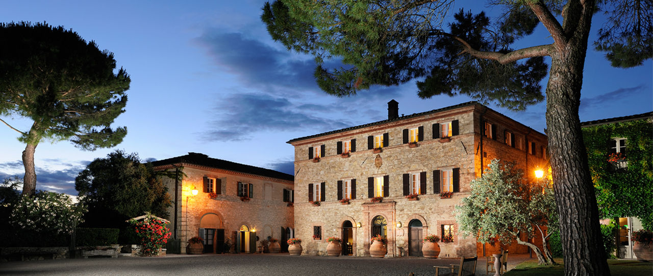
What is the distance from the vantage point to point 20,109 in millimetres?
24250

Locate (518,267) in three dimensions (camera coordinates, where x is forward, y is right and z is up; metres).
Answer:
(17.38, 6.51, -4.38)

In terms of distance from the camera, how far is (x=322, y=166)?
1261 inches

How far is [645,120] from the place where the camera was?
63.1 feet

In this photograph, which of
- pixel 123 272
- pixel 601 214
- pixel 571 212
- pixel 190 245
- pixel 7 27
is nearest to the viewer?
pixel 571 212

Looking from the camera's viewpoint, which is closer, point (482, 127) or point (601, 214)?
point (601, 214)

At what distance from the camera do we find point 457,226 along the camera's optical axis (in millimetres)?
25453

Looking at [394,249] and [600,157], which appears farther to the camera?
[394,249]

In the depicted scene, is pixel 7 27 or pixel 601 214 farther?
pixel 7 27

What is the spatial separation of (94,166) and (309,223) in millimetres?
13162

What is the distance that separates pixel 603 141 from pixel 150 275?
17.3 meters

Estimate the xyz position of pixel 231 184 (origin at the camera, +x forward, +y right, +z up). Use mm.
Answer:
(35000, -6462, -3188)

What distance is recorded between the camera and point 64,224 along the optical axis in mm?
24094

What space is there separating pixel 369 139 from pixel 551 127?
2108 centimetres

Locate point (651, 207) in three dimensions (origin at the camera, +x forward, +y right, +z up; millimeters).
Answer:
(18703, 11867, -2522)

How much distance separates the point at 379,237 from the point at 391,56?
16219 millimetres

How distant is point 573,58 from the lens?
8.94 meters

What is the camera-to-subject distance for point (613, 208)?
19.5 metres

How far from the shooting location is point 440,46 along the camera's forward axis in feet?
42.7

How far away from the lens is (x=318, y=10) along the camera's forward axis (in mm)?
10312

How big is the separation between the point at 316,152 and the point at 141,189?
35.2 feet

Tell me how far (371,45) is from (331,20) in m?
1.47

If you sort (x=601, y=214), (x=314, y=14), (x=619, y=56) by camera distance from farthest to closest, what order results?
1. (x=601, y=214)
2. (x=619, y=56)
3. (x=314, y=14)
